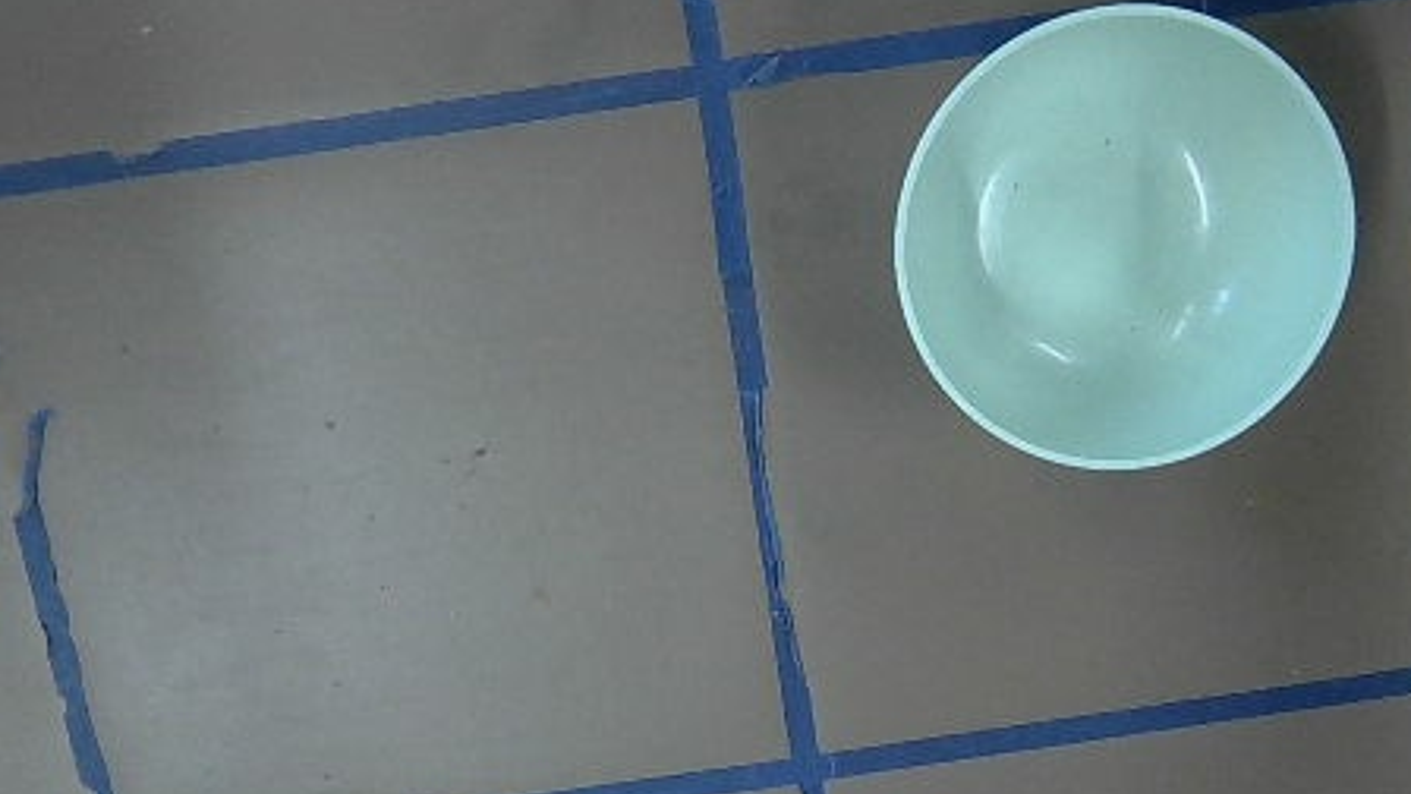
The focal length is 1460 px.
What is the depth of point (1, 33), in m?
0.459
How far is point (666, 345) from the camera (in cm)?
48.8
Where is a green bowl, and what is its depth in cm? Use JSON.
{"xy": [1129, 206], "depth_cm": 48.0}
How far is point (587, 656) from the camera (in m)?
0.510
